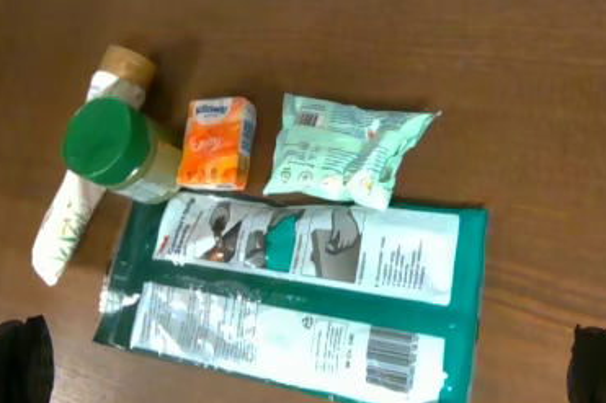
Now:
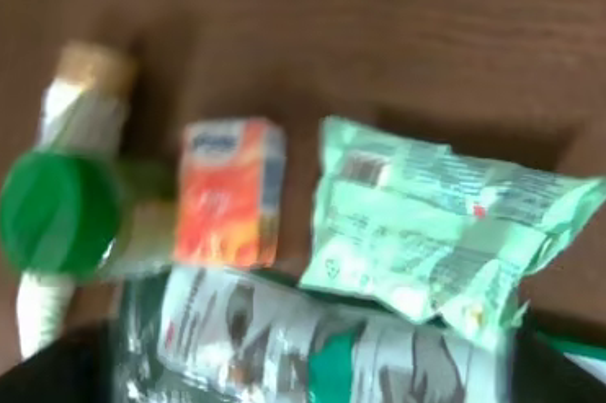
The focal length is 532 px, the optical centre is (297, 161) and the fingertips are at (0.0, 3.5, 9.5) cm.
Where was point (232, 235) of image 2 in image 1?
[220, 164]
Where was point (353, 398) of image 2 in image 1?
[295, 251]
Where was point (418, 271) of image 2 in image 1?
[337, 168]
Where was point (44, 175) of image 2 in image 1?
[109, 109]
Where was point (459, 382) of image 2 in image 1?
[358, 232]
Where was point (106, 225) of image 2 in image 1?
[142, 149]
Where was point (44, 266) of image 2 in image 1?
[96, 169]
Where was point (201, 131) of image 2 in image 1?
[202, 104]
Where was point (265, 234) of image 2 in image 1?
[241, 166]
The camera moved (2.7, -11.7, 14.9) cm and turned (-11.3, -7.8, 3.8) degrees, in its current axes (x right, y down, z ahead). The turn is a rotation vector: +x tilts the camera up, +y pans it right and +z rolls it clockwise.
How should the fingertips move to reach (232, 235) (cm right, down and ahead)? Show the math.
Match in image 1: (220, 164)
Lens distortion: small
Without the rotation = (220, 164) rotated by (11.3, 7.8, -3.8) degrees = (289, 61)
Shift in y = 61 − 235 = -174 px
Pixels from centre = 61 − 161 = -100 px
Depth = (focal length × move down − pixels from centre × move ahead) ÷ shift = (532 × (-11.7) − (-100) × 14.9) ÷ (-174) = (-6224.4 − (-1490)) ÷ (-174) = -4734.4 ÷ (-174) = 27.2 cm
Right of the camera = (x − centre x) × depth ÷ focal length = (232 − 297) × 27.2 ÷ 532 = -3.3 cm
Down from the camera = (y − centre y) × depth ÷ focal length = (235 − 161) × 27.2 ÷ 532 = 3.8 cm
Offset = (right, down, depth) − fingertips = (-3.3, 3.8, 27.2) − (0.0, 3.5, 9.5) = (-3.3, 0.3, 17.7) cm
Between the fingers? no
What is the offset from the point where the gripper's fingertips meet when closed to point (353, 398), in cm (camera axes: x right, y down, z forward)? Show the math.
Match in image 1: (295, 251)
Lens distortion: small
Without the rotation = (295, 251) rotated by (11.3, 7.8, -3.8) degrees = (370, 143)
Shift in y = 143 − 398 = -255 px
Pixels from centre = 143 − 161 = -18 px
Depth = (focal length × move down − pixels from centre × move ahead) ÷ shift = (532 × (-11.7) − (-18) × 14.9) ÷ (-255) = (-6224.4 − (-268.2)) ÷ (-255) = -5956.2 ÷ (-255) = 23.4 cm
Right of the camera = (x − centre x) × depth ÷ focal length = (353 − 297) × 23.4 ÷ 532 = 2.5 cm
Down from the camera = (y − centre y) × depth ÷ focal length = (398 − 161) × 23.4 ÷ 532 = 10.4 cm
Offset = (right, down, depth) − fingertips = (2.5, 10.4, 23.4) − (0.0, 3.5, 9.5) = (2.5, 6.9, 13.9) cm
Between the fingers? no
